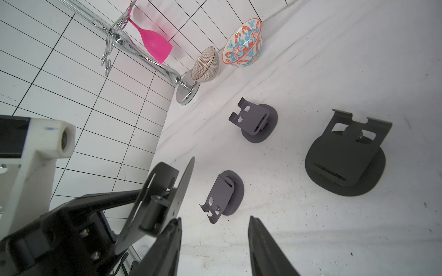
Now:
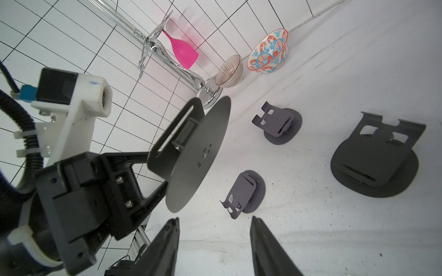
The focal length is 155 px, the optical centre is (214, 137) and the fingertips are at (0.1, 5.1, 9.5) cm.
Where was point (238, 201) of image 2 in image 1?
[217, 204]
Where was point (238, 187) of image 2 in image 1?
[217, 189]
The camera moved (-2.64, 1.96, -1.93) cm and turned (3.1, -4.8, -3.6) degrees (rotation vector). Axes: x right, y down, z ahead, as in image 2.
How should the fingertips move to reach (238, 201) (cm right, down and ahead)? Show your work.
Match in image 1: (217, 204)
Lens distortion: small
Without the rotation = (217, 204) rotated by (-3.1, 4.8, 3.6) degrees = (226, 215)
Shift in y = 215 - 201 = 14 px
Pixels from centre = 215 - 137 = 78 px
Depth = (focal length * move down - pixels from centre * move ahead) / shift = (155 * 1.96 - 78 * (-1.93)) / 14 = (303.8 - (-150.54)) / 14 = 454.34 / 14 = 32.5 cm
Right of the camera: about 5.0 cm
Down from the camera: about 12.5 cm
From the fingertips = (right, down, depth) - fingertips = (5.0, 12.5, 32.5) - (0.1, 5.1, 9.5) = (4.9, 7.4, 23.0) cm
Is that point where the fingertips would close? no
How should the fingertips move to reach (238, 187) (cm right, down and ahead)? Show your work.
Match in image 1: (217, 189)
Lens distortion: small
Without the rotation = (217, 189) rotated by (-3.1, 4.8, 3.6) degrees = (227, 199)
Shift in y = 199 - 187 = 12 px
Pixels from centre = 199 - 137 = 62 px
Depth = (focal length * move down - pixels from centre * move ahead) / shift = (155 * 1.96 - 62 * (-1.93)) / 12 = (303.8 - (-119.66)) / 12 = 423.46 / 12 = 35.3 cm
Right of the camera: about 5.5 cm
Down from the camera: about 10.6 cm
From the fingertips = (right, down, depth) - fingertips = (5.5, 10.6, 35.3) - (0.1, 5.1, 9.5) = (5.4, 5.5, 25.8) cm
Is that point where the fingertips would close? no
